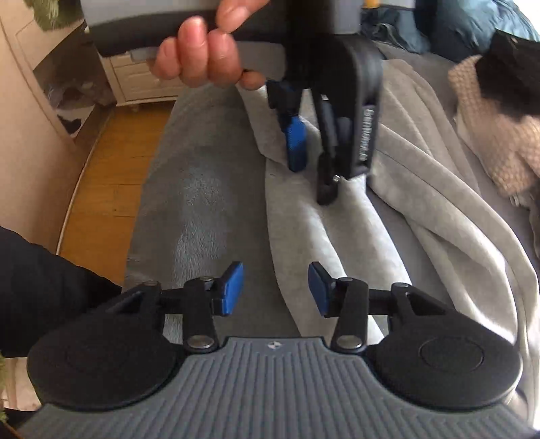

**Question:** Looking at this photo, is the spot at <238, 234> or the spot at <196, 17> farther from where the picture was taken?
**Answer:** spot at <238, 234>

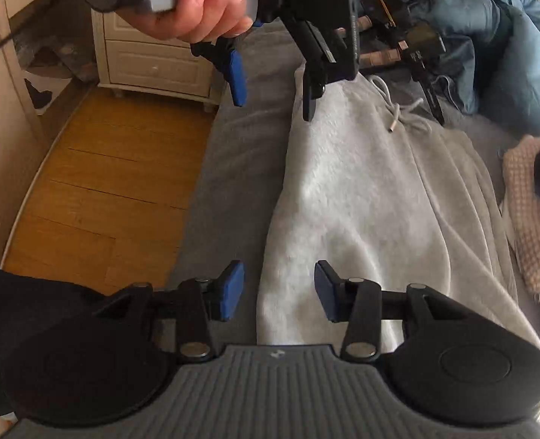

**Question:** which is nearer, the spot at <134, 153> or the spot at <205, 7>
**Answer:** spot at <205, 7>

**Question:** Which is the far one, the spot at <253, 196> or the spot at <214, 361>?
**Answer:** spot at <253, 196>

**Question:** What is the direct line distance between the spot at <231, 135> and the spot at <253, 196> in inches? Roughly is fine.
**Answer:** 3

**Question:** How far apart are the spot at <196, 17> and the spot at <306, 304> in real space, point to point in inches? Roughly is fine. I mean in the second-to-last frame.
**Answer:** 7

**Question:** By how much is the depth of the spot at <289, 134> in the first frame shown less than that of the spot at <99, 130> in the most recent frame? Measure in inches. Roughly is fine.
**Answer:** 25

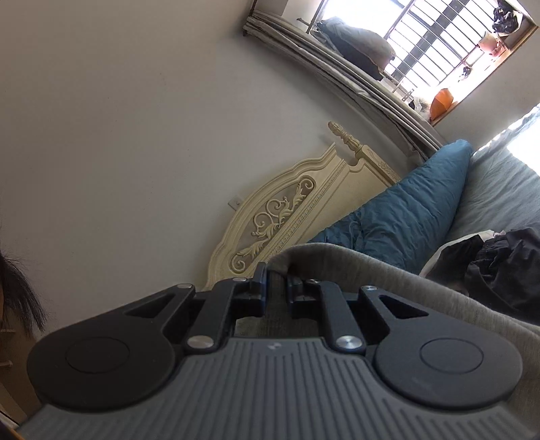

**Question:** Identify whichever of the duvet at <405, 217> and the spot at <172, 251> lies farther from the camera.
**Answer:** spot at <172, 251>

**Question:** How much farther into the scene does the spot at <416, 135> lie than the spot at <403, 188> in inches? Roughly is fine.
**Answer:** 18

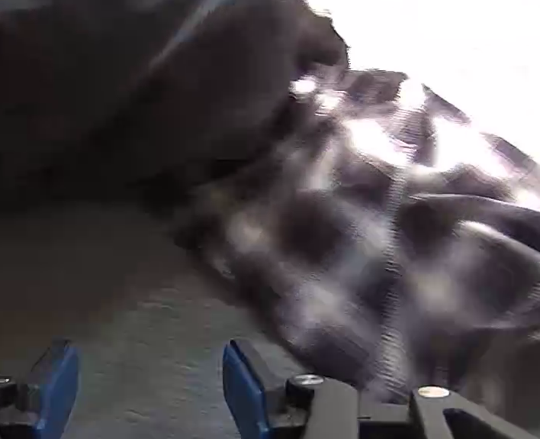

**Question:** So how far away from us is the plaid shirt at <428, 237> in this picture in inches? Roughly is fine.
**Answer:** 12

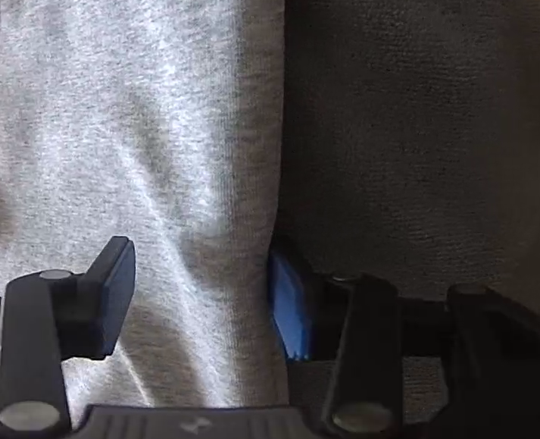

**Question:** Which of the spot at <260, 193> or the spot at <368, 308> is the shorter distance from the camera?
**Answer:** spot at <368, 308>

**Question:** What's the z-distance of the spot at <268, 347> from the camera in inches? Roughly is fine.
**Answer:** 5

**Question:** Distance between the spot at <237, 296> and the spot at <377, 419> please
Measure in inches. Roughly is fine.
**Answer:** 3

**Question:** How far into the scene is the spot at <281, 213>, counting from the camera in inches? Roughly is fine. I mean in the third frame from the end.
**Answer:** 56

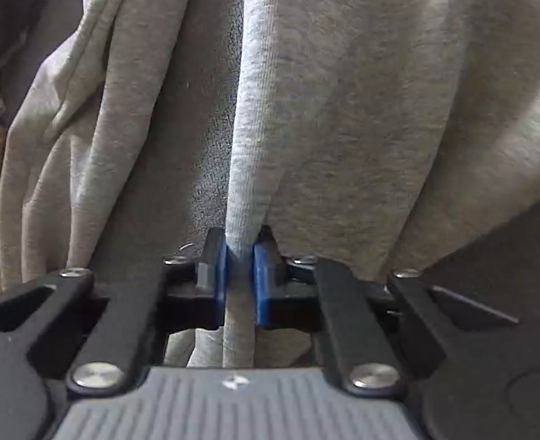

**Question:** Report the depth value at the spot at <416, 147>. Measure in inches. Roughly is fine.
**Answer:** 6

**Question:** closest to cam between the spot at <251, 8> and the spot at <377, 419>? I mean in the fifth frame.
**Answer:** spot at <377, 419>

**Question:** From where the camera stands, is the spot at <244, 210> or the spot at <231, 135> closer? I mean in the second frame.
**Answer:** spot at <244, 210>

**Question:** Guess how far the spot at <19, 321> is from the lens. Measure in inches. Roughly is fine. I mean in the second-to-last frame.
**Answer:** 3

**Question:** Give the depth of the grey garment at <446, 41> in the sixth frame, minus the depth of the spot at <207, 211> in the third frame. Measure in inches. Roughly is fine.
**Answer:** -53

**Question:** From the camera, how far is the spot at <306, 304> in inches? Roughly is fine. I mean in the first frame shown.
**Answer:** 6

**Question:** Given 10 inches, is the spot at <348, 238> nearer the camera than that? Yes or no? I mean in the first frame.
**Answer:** yes

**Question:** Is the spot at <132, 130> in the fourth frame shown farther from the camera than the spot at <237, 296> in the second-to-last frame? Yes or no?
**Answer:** yes

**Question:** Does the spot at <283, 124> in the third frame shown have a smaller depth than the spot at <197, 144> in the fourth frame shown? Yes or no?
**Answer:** no

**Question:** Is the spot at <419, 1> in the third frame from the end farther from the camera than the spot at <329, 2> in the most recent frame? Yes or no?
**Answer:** yes

